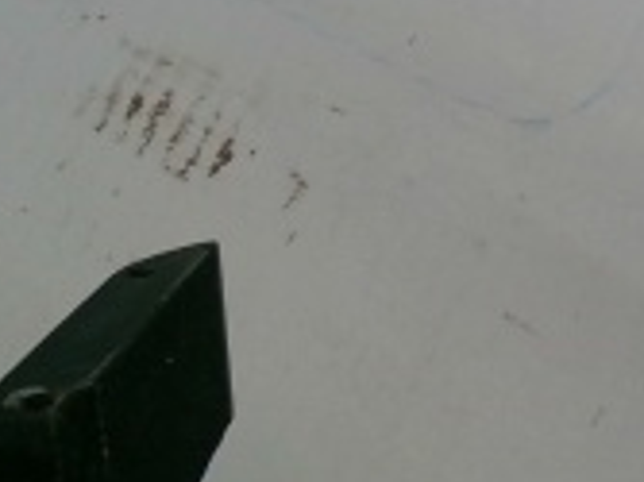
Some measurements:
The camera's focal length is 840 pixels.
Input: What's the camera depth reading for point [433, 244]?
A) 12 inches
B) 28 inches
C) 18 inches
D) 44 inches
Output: A
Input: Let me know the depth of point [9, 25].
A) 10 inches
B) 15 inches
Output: B
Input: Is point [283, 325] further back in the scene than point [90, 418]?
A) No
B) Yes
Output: B
